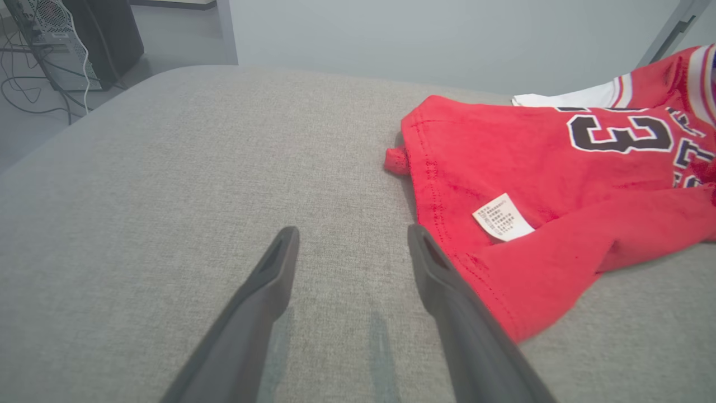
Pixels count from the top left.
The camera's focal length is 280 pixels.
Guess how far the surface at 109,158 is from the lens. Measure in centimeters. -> 21.5 cm
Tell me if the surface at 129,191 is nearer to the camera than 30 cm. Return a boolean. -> true
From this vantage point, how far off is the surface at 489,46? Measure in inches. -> 24.3 in
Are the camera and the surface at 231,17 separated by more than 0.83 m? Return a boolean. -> false
